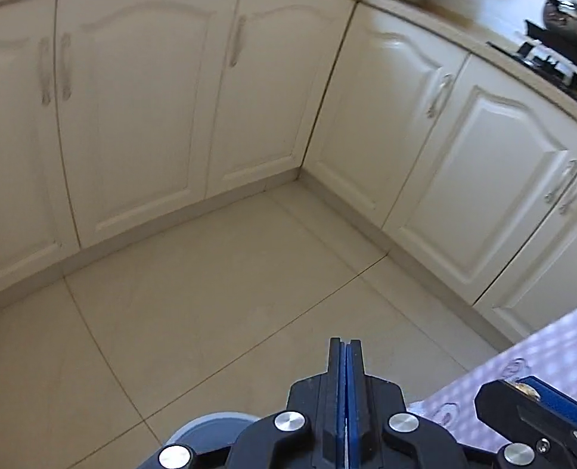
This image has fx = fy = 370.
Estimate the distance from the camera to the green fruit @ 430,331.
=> not in view
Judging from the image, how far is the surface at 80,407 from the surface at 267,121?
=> 95.9 centimetres
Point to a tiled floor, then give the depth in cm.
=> 199,299, 99.0 centimetres
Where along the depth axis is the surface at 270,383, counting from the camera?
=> 85.1 centimetres
